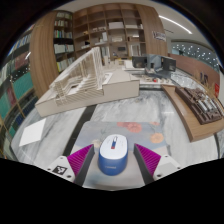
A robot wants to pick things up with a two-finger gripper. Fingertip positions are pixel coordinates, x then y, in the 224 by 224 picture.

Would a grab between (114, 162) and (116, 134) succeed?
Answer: No

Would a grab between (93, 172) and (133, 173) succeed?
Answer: No

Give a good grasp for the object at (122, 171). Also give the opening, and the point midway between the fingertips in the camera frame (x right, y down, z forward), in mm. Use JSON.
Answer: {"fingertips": [[97, 151], [132, 156]], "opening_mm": 85, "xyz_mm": [4, 100, 189]}

